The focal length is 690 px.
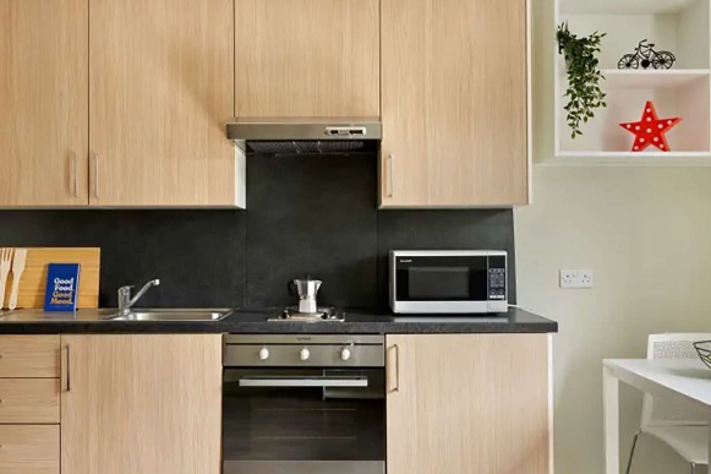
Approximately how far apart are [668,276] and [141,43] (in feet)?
8.65

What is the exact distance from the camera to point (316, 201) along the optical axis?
3.26 metres

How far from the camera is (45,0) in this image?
113 inches

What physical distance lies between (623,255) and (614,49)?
0.98m

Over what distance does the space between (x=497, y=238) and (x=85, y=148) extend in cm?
189

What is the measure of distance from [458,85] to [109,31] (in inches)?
58.2

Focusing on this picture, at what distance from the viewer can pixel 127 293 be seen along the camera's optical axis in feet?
10.1

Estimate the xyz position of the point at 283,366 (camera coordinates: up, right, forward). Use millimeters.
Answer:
(-496, -276, 2628)

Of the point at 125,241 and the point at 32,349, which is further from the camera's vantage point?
the point at 125,241

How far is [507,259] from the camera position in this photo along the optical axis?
3.14 metres

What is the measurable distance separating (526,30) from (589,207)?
0.93m

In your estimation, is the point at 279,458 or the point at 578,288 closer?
the point at 279,458

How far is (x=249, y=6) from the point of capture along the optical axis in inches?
113

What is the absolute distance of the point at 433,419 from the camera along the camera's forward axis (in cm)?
265

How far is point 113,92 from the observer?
113 inches

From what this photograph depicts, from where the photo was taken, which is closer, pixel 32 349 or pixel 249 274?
pixel 32 349

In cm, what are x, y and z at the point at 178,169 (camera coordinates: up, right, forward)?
(28, -75, 288)

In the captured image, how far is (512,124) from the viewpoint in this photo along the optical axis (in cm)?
287

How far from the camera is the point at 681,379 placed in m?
2.49

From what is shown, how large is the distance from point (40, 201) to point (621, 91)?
8.76 ft

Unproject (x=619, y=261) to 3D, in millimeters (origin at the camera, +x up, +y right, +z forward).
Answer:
(-117, 1262, 3315)
